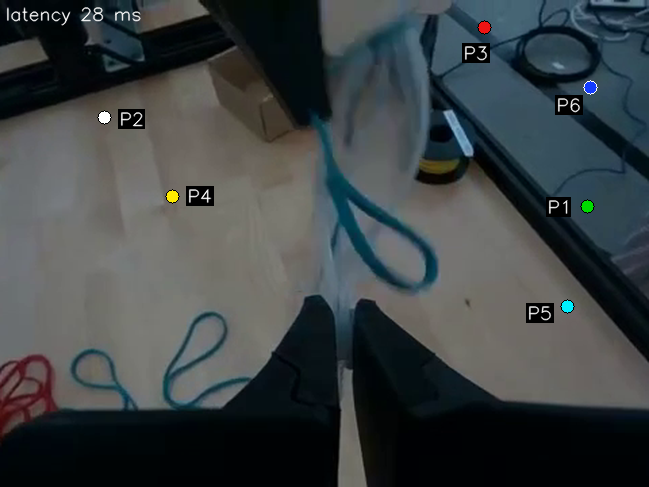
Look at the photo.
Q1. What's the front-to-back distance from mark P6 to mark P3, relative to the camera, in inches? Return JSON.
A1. {"estimate_in": 9.5}

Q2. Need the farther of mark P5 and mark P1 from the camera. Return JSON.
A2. {"estimate": "mark P1"}

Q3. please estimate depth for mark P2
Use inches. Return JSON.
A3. {"estimate_in": 20.0}

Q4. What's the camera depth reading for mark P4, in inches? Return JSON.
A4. {"estimate_in": 17.0}

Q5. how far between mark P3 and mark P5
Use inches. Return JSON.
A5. {"estimate_in": 70.4}

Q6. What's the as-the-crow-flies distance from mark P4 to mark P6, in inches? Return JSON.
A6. {"estimate_in": 64.4}

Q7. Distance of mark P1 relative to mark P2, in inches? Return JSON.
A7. {"estimate_in": 49.4}

